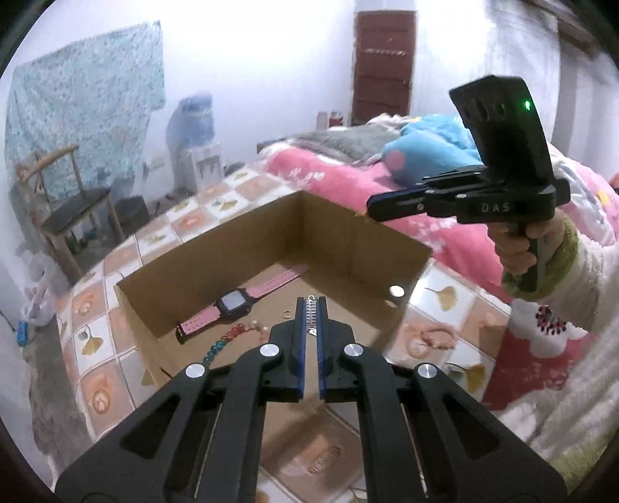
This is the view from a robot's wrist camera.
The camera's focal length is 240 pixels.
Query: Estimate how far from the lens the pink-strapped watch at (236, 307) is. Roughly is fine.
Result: 302 millimetres.
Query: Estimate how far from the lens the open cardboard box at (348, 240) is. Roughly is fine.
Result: 342 millimetres.
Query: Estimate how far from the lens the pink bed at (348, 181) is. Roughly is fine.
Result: 589 millimetres.
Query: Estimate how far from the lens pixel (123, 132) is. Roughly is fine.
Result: 1083 millimetres.
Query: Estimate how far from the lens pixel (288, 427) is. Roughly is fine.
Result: 197 millimetres.
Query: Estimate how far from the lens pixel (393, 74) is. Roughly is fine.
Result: 2023 millimetres.
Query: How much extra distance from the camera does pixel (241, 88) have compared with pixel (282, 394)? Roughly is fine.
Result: 1496 millimetres.
